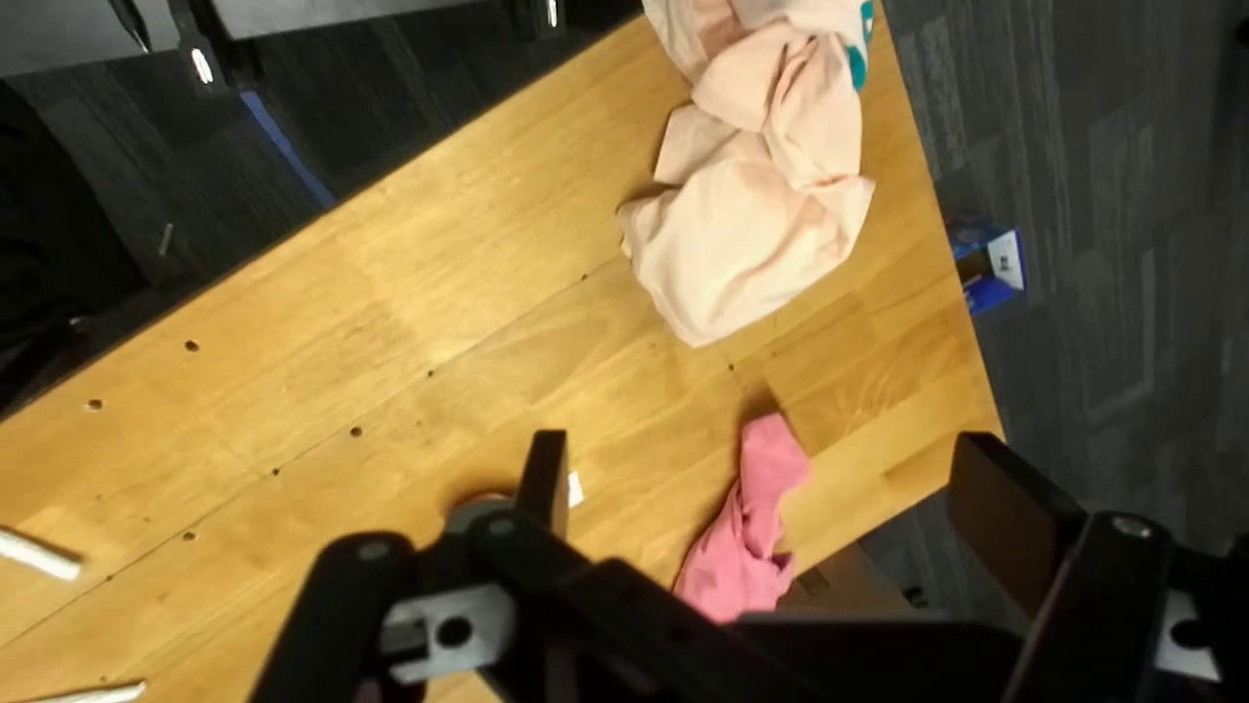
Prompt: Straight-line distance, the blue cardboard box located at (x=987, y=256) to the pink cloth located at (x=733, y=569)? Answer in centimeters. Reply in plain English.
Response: The direct distance between the blue cardboard box located at (x=987, y=256) and the pink cloth located at (x=733, y=569) works out to 118 cm.

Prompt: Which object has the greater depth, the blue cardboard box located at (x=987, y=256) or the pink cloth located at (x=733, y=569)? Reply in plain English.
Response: Seen from the camera, of the blue cardboard box located at (x=987, y=256) and the pink cloth located at (x=733, y=569) the further one is the blue cardboard box.

